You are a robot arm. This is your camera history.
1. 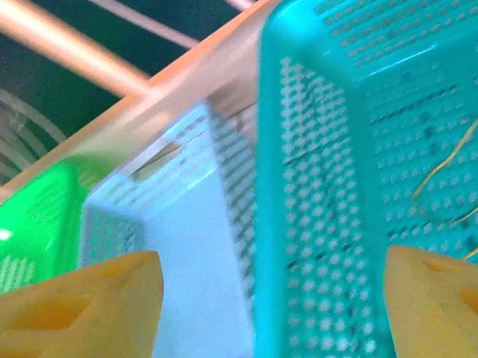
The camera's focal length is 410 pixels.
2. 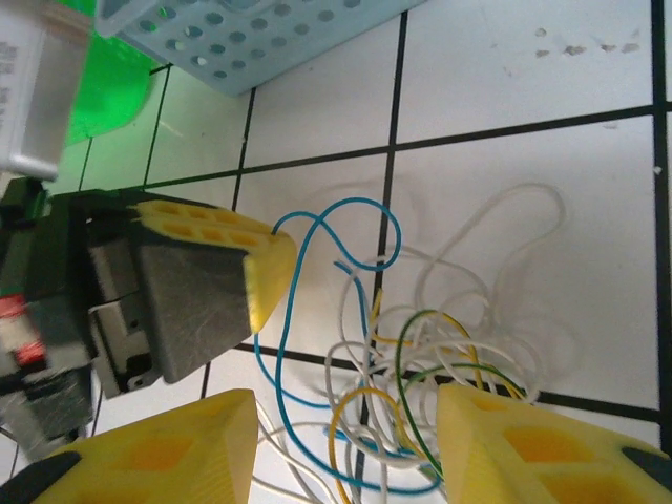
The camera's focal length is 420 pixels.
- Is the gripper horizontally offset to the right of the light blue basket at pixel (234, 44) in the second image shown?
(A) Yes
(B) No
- A
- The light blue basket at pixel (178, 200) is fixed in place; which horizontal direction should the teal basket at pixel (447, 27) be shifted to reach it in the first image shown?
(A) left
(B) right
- A
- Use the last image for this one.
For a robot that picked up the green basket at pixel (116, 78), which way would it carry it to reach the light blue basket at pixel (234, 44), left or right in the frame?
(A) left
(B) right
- B
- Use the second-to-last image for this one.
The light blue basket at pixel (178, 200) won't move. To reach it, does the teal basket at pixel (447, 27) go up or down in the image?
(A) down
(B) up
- A
